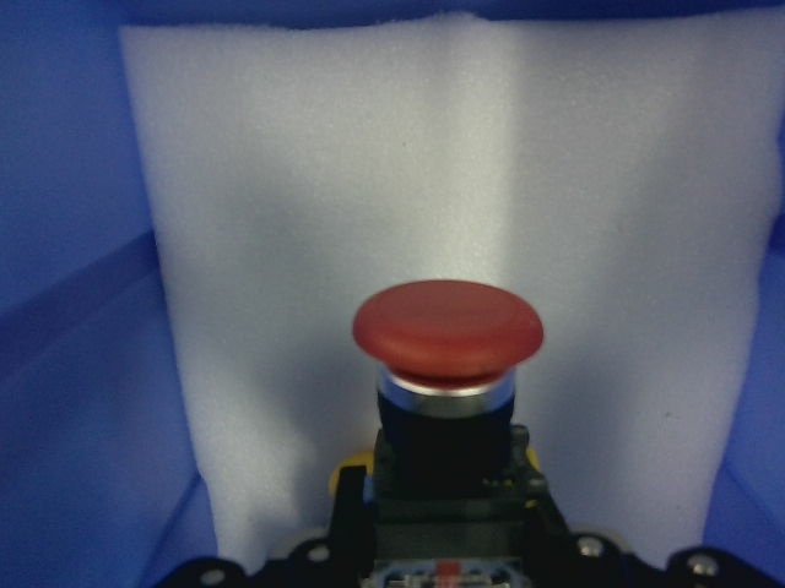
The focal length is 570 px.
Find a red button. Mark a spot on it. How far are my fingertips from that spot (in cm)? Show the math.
Where the fingertips would meet: at (436, 499), depth ≈ 16.0 cm
Red button: at (445, 333), depth ≈ 13.0 cm
Forward = object depth − fingertip depth = 13.0 − 16.0 = -3.0 cm
Right of the fingertips ≈ 0.0 cm
Down from the fingertips ≈ -4.9 cm
Total distance = √(forward² + right² + down²) = √((-3.0)² + 0.0² + (-4.9)²) = 5.7 cm
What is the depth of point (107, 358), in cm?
14.4
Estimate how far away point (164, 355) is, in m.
0.172
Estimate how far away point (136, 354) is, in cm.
15.7
